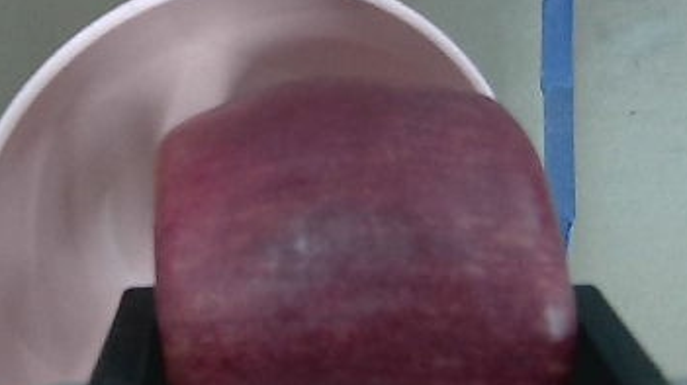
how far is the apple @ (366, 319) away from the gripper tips Distance is 1.2in.
